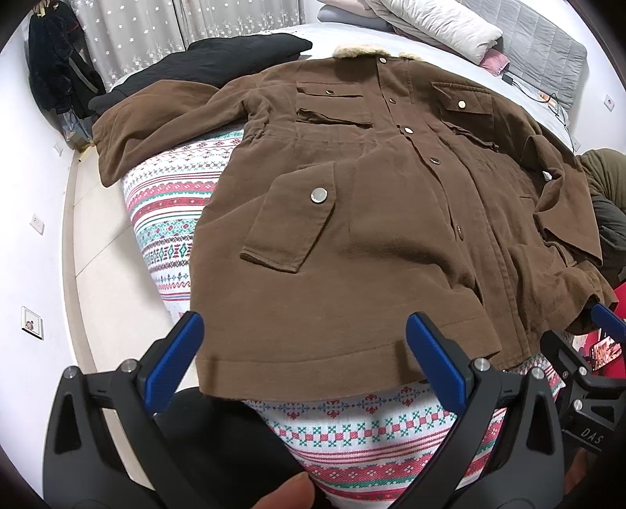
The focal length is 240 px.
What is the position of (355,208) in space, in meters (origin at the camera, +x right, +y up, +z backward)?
(0.042, 0.038, -0.205)

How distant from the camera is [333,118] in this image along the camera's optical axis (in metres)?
0.311

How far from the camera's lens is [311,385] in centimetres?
12.1

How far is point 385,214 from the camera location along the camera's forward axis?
0.653ft

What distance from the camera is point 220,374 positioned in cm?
13.0

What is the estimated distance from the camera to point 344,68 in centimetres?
36.6

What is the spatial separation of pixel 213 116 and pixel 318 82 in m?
0.199

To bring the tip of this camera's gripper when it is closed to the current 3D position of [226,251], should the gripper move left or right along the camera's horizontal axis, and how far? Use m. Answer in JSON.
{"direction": "left", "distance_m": 0.065}

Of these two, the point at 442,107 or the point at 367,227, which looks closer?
the point at 367,227

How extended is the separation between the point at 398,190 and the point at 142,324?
2.607 ft

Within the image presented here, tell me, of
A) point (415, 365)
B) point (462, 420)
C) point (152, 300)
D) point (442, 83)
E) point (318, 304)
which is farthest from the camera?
point (152, 300)

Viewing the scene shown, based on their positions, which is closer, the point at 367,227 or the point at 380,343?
the point at 380,343

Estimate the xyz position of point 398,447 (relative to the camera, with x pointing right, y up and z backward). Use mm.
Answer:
(68, -146, -127)

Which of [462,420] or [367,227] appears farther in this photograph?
[367,227]

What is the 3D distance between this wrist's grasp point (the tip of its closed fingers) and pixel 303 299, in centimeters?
3.3

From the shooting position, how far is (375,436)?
13.5 cm

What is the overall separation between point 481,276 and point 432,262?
0.223 ft

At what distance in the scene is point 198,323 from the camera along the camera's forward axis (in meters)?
0.107

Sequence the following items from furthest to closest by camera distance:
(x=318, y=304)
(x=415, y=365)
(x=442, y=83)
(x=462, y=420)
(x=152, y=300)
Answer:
(x=152, y=300) → (x=442, y=83) → (x=318, y=304) → (x=415, y=365) → (x=462, y=420)

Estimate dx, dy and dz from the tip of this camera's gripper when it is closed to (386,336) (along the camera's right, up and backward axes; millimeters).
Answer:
(48, -15, -1)

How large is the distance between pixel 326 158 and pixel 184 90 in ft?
1.088

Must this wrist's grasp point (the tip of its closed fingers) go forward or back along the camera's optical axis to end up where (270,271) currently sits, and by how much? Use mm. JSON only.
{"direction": "forward", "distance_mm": 50}

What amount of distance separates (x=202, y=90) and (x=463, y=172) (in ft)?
1.558

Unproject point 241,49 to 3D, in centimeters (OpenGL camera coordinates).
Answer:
(-17.6, 55.2, -47.1)

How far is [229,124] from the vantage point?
34.6 centimetres

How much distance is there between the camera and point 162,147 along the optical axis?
1.026ft

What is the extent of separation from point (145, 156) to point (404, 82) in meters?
0.479
